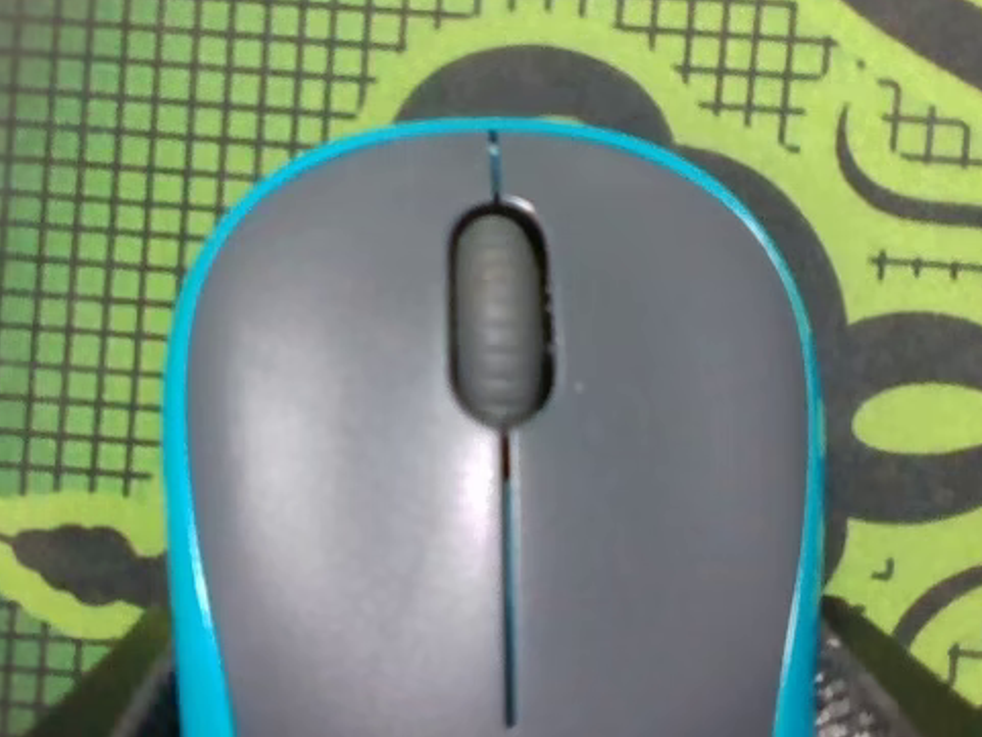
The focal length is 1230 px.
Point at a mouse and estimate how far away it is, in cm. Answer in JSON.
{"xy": [493, 397], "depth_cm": 9.8}
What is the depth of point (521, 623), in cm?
9.4
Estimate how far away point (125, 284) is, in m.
0.13
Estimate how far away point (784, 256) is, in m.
0.12
